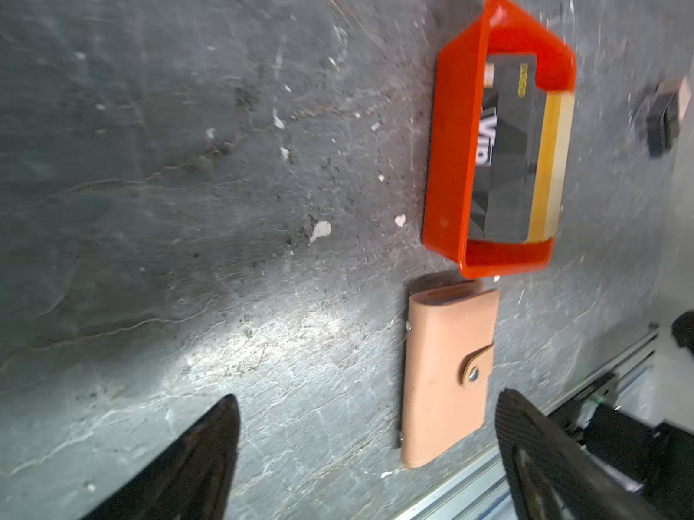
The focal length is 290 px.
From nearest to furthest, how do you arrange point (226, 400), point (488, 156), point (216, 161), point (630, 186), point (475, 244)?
1. point (226, 400)
2. point (216, 161)
3. point (488, 156)
4. point (475, 244)
5. point (630, 186)

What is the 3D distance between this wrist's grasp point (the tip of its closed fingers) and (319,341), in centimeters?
6.9

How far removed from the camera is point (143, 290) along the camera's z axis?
0.396ft

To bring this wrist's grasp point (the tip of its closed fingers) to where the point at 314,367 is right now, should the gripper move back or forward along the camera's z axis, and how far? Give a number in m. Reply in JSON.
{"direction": "forward", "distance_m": 0.066}

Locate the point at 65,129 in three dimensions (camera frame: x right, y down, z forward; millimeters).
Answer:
(-93, -40, 102)

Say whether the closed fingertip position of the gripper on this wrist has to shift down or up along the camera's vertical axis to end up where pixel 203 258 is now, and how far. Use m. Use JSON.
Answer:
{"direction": "up", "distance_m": 0.048}

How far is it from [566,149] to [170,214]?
0.735ft

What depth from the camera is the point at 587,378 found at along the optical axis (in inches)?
14.38

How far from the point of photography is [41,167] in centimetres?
10.2

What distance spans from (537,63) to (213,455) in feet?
0.792

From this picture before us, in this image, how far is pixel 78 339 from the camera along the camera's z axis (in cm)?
11.4

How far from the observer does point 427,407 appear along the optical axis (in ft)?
0.620

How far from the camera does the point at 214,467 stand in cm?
9.0

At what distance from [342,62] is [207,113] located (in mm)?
68

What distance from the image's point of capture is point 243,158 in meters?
0.128

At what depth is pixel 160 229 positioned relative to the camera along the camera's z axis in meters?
0.120

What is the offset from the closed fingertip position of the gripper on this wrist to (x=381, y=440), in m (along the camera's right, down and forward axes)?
(0.017, 0.065, 0.101)

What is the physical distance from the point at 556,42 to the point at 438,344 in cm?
18.2

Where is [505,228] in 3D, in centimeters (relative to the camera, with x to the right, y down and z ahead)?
(9.7, -1.8, 16.9)

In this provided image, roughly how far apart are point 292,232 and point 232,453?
0.084 meters

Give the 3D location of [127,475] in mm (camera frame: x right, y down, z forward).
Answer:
(-88, 81, 130)

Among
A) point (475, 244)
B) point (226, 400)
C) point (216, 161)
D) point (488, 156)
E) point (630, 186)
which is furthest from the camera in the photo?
point (630, 186)

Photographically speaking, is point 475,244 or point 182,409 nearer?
point 182,409

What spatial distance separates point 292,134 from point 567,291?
1.063 feet

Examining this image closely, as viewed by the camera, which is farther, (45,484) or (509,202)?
(509,202)

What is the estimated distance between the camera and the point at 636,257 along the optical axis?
395mm

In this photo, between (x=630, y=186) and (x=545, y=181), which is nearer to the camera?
(x=545, y=181)
